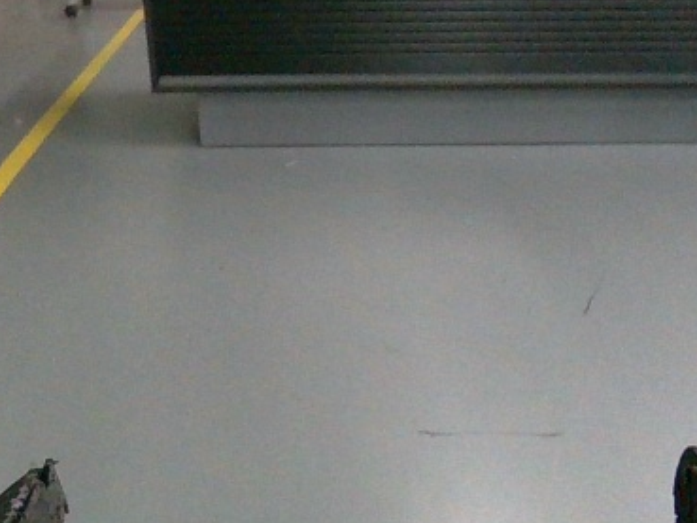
Input: Given 13 feet, is the spot at (186, 82) nearer the camera than that? Write 1 for yes and 0 for no.
Output: 1
Input: Give the depth of the spot at (594, 2) relative to the camera.
Output: About 5.6 feet.
Input: The spot at (390, 59) — depth?
Output: Close to 5.7 feet.
Input: How much farther than the spot at (526, 437) is the spot at (471, 34) from the camera?
Output: Approximately 2.5 feet.
Input: how far away is the spot at (641, 48) from the camera in this shot
Output: 5.7 feet from the camera.
